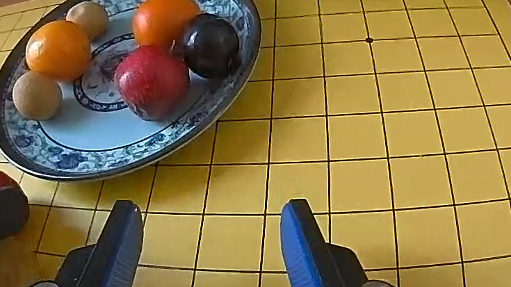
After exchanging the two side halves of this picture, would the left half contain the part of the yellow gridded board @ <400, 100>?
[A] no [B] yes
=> [B] yes
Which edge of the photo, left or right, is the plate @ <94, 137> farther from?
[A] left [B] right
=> [B] right
